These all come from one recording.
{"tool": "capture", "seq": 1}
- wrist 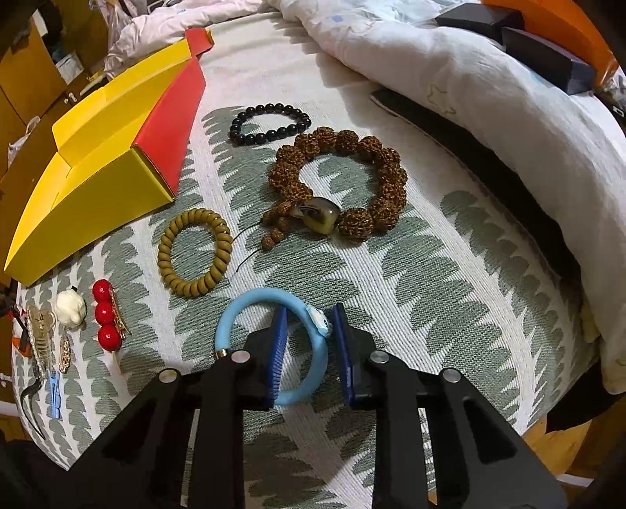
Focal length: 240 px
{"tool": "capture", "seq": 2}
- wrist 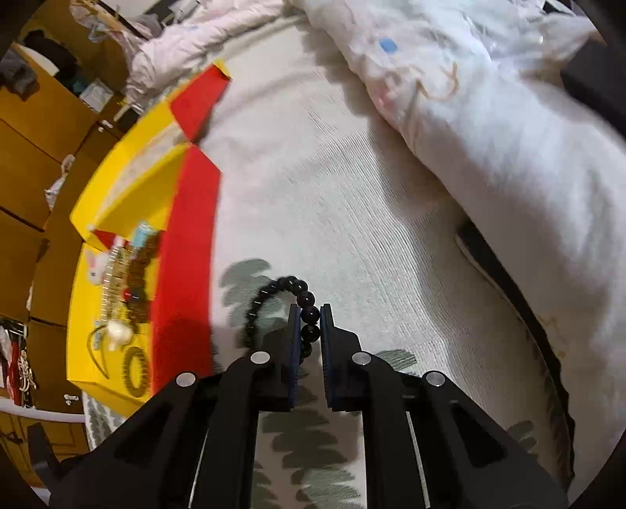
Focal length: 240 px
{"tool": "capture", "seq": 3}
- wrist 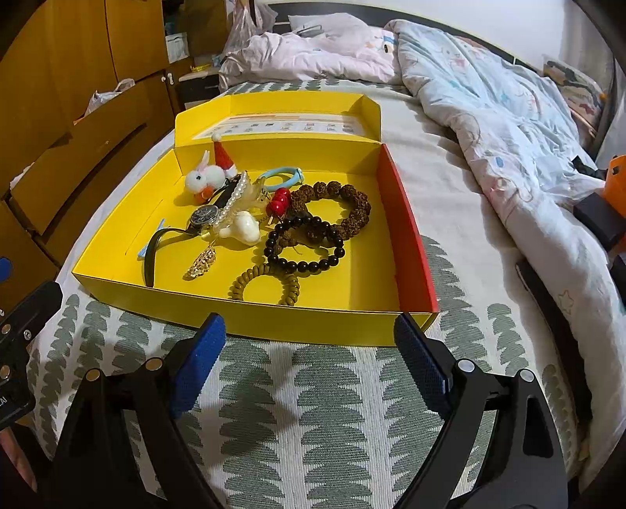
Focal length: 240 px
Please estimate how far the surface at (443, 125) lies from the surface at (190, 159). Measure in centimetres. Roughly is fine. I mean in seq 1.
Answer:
24 cm
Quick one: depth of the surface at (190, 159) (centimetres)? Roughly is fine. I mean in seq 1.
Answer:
18 cm
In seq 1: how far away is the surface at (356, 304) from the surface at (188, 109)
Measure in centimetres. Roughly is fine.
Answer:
24 cm
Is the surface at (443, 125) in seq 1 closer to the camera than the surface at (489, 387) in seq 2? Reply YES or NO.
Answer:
NO
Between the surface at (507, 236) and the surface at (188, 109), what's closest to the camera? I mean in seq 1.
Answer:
the surface at (507, 236)
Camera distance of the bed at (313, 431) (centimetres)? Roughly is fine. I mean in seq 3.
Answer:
14 cm
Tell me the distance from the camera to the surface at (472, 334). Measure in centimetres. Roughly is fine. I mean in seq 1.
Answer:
11 cm
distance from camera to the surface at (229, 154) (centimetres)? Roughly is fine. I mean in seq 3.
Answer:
33 cm
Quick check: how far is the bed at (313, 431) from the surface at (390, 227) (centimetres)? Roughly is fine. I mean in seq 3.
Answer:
21 cm
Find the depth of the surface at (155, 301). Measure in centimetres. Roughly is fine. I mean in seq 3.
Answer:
16 cm
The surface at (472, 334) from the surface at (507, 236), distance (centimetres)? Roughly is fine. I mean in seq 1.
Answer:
9 cm
